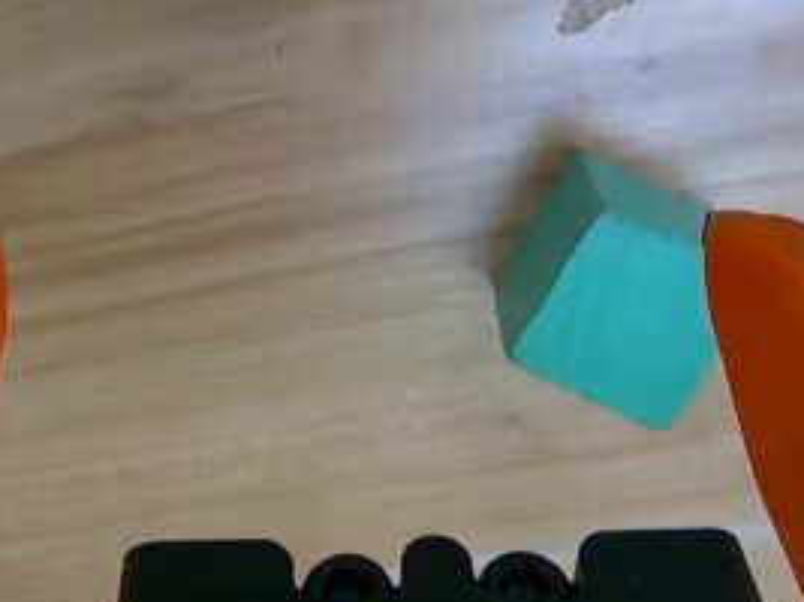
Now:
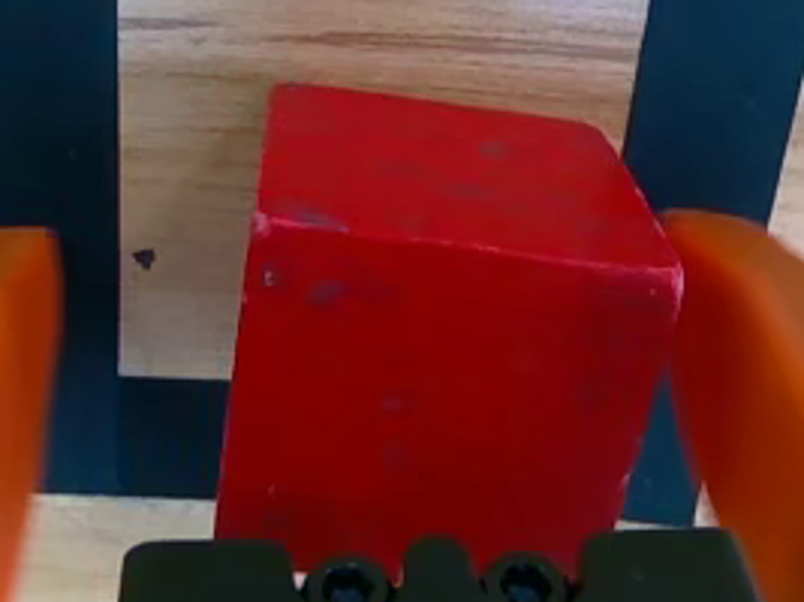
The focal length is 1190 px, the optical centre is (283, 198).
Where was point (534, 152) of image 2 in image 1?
out of view
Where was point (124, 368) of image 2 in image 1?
out of view
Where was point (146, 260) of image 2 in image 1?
out of view
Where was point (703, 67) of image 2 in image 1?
out of view
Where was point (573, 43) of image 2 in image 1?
out of view
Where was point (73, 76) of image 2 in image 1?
out of view
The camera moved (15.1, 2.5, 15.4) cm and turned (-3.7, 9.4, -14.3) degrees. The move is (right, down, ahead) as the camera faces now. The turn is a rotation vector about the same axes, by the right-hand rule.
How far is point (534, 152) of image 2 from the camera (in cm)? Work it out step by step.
Same point in image 1: out of view, so can't triangulate
Estimated depth ≈ 12.8 cm
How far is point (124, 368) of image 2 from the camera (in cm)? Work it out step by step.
Same point in image 1: out of view, so can't triangulate
Estimated depth ≈ 16.0 cm
